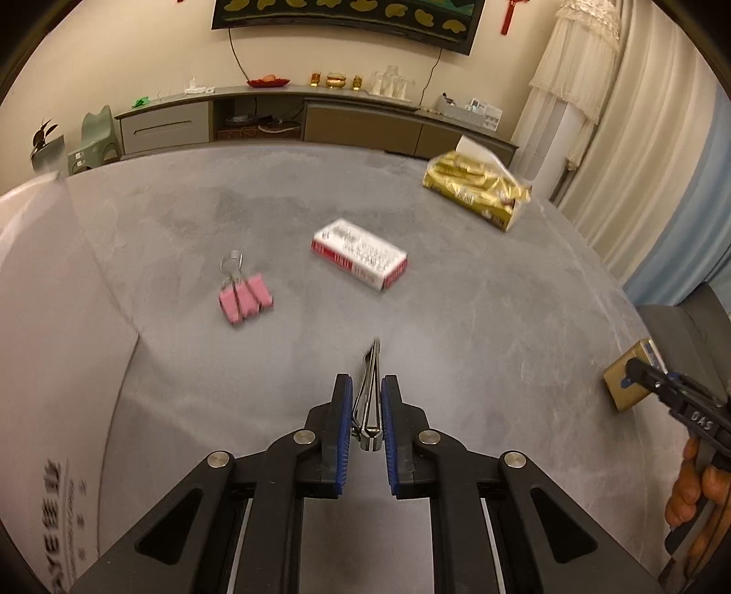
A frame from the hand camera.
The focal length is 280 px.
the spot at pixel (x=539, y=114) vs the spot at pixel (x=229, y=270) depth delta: 87.9 cm
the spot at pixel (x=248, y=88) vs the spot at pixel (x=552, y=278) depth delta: 74.6 cm
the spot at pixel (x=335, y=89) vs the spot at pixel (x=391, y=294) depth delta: 95.2 cm
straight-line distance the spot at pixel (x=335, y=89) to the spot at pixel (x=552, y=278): 149.6 cm
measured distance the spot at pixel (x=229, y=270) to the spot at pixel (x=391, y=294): 12.6 cm
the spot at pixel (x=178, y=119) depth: 94.2 cm
